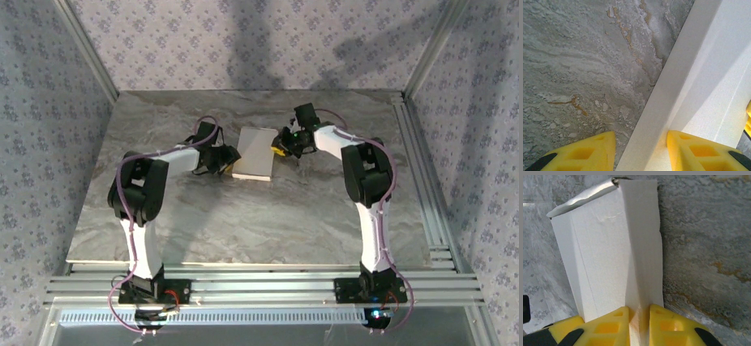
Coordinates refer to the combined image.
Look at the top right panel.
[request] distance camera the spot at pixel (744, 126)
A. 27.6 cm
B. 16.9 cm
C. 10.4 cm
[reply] B
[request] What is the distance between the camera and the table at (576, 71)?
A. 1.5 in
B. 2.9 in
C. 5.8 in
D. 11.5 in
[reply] B
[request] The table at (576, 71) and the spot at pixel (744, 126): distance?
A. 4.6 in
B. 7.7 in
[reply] B
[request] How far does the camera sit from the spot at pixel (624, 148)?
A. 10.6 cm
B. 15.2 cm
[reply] A
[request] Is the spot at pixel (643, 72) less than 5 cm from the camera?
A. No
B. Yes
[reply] A
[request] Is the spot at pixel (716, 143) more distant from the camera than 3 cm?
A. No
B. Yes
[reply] B
